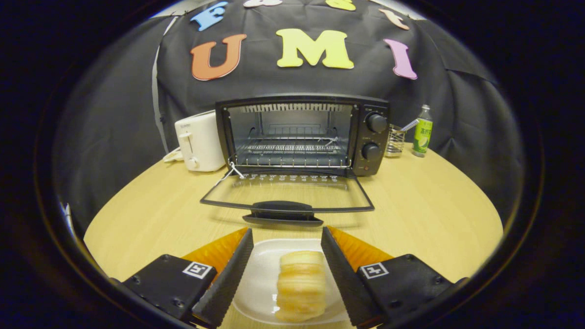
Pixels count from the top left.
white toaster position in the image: x=200, y=142
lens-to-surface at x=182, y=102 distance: 542 millimetres.
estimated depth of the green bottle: 434 millimetres.
